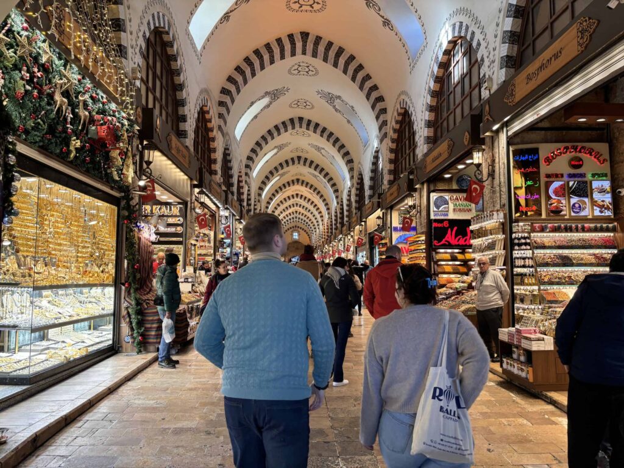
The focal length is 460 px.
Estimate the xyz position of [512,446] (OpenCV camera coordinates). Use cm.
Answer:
(130, 138, 301)

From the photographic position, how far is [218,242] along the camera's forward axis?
1372 centimetres

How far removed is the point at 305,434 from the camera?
1556mm

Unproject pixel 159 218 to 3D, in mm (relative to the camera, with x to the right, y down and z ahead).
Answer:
(-3061, -312, 9312)

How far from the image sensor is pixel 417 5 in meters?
8.62

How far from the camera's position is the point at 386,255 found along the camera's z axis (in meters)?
4.27

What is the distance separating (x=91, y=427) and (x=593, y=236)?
6.04 m

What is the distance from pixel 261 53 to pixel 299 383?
478 inches

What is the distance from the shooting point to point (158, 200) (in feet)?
30.5

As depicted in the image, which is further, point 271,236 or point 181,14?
point 181,14

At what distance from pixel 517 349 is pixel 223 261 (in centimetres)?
363

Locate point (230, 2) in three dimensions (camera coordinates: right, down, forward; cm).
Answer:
(-165, -470, 945)

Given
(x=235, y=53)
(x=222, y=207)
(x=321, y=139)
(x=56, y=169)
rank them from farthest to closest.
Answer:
(x=321, y=139)
(x=222, y=207)
(x=235, y=53)
(x=56, y=169)

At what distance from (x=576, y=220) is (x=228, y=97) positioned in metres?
9.23

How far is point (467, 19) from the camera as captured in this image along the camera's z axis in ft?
22.9

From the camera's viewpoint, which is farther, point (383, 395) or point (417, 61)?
point (417, 61)

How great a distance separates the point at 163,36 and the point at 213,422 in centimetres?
673

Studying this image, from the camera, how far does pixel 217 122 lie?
40.5ft

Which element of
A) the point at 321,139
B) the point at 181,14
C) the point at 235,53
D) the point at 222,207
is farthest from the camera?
the point at 321,139

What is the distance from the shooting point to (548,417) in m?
3.63

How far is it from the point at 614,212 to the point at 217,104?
9.48m

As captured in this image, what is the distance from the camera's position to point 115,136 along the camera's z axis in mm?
5250

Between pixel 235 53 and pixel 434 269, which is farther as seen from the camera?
pixel 235 53
